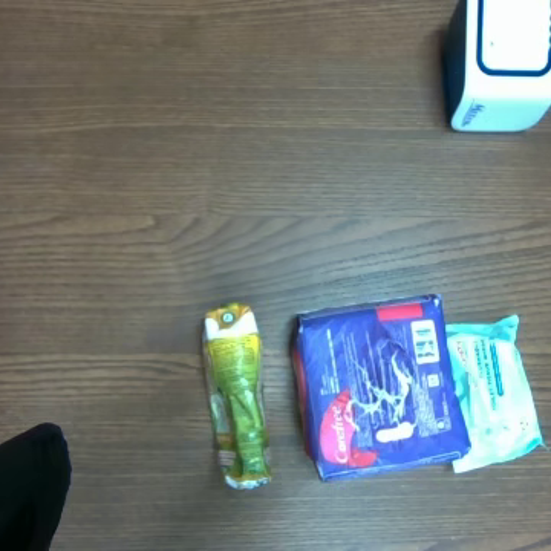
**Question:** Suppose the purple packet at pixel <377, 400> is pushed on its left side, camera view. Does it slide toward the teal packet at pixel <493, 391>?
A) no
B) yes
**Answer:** B

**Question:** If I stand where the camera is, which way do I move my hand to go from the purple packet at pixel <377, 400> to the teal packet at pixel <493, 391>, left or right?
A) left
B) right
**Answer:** B

